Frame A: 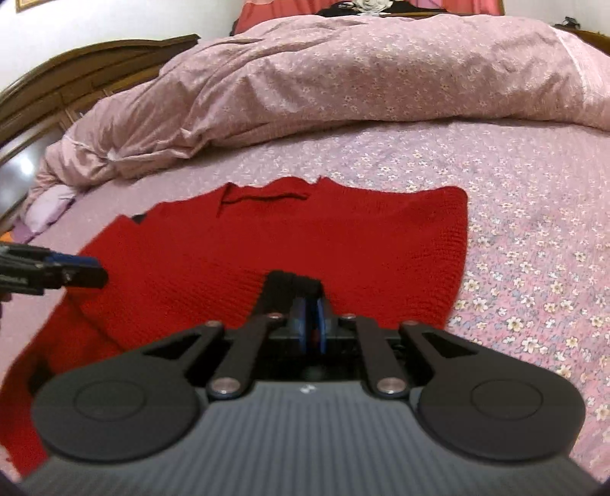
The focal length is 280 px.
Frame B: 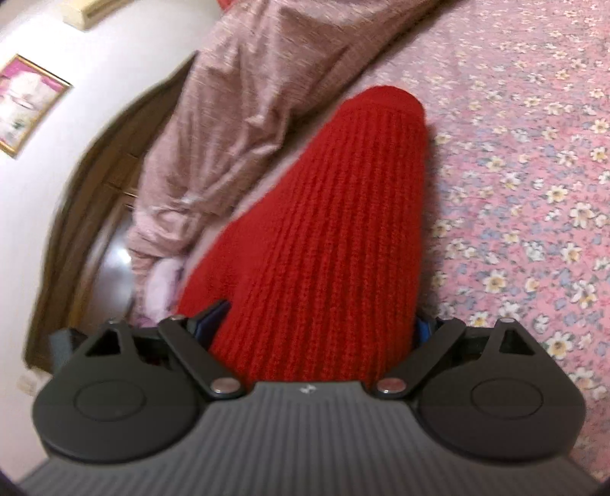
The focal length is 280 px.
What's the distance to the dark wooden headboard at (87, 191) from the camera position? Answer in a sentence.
The z-distance from the camera to the dark wooden headboard at (87, 191) is 1055 millimeters.
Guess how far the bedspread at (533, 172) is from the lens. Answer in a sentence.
Measured from the camera, the bedspread at (533, 172) is 103 millimeters away.
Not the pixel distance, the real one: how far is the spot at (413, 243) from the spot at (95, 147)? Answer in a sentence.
The direct distance between the spot at (413, 243) and the spot at (95, 147) works out to 1579 millimeters.
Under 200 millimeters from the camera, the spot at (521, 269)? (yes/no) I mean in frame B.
yes
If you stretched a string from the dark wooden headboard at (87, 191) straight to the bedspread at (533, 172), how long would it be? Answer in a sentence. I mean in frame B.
The distance separating the dark wooden headboard at (87, 191) and the bedspread at (533, 172) is roughly 1525 millimeters.
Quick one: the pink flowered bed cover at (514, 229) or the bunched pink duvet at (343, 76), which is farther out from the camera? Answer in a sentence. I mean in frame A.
Of the pair the bunched pink duvet at (343, 76) and the pink flowered bed cover at (514, 229), the one farther out is the bunched pink duvet.
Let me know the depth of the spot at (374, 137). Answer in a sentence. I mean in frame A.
By my estimate, the spot at (374, 137) is 420 millimeters from the camera.
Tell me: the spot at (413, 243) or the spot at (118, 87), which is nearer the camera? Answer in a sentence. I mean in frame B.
Between the spot at (413, 243) and the spot at (118, 87), the lens is nearest to the spot at (413, 243).
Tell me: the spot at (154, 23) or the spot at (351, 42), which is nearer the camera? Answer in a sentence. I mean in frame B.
Weighing the spot at (154, 23) against the spot at (351, 42) for camera distance, the nearer is the spot at (351, 42).
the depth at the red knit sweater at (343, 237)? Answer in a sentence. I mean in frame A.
The camera depth at the red knit sweater at (343, 237) is 231 millimeters.
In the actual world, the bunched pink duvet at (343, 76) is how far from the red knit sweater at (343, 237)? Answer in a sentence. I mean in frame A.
The real-world distance between the bunched pink duvet at (343, 76) and the red knit sweater at (343, 237) is approximately 307 millimeters.
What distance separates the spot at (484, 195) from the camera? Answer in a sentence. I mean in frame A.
Relative to the camera, the spot at (484, 195) sits at a depth of 248 millimeters.
